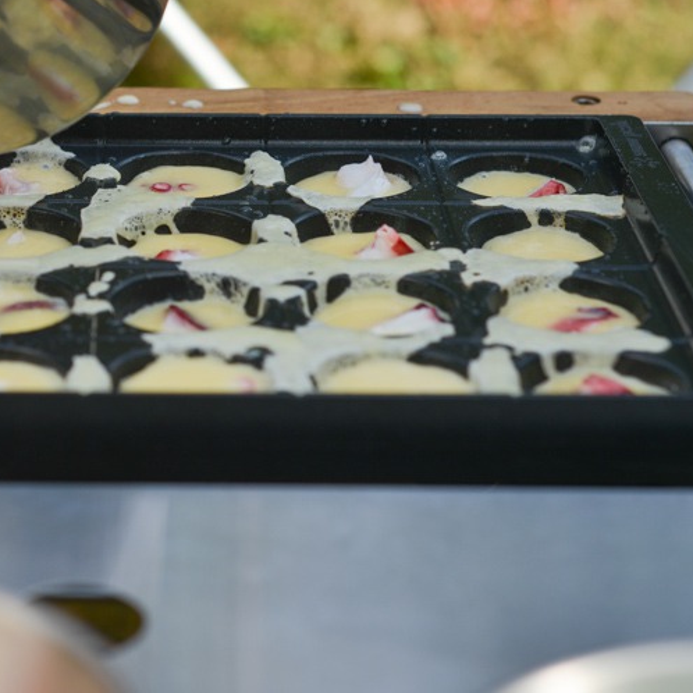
### How far from the camera would you say the pale yellow batter at (196, 376) is in m?
Its depth is about 0.668 m.

### I need the length of the pale yellow batter at (196, 376). Measure in m.
That's around 0.038 m.

### Guess the length of the batter in mold at (393, 379). Measure in m.
My estimate is 0.041 m.

